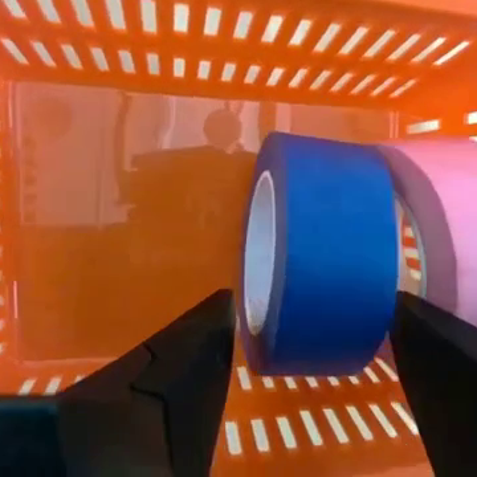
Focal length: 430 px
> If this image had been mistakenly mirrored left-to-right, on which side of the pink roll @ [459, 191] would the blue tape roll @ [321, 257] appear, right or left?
right
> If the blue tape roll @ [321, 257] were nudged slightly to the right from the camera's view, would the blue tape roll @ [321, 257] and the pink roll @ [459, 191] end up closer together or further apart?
closer together
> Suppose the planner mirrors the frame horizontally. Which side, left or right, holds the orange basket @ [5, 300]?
right
